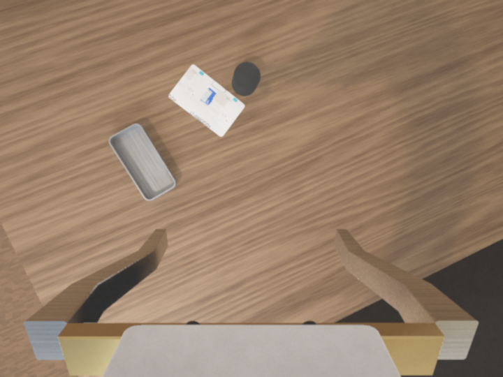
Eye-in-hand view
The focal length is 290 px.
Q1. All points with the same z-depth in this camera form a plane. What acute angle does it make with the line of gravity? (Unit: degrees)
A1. 81 deg

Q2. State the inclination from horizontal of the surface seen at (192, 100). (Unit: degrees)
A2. 0 deg

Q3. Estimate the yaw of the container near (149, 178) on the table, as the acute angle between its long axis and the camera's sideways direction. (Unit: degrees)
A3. 60 deg

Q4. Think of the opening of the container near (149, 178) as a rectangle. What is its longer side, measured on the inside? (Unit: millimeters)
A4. 87 mm

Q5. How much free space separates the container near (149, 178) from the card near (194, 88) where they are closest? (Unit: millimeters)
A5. 50 mm

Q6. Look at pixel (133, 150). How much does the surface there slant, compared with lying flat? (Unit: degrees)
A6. 0 deg

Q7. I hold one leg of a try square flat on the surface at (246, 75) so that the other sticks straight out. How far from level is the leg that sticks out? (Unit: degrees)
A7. 90 deg

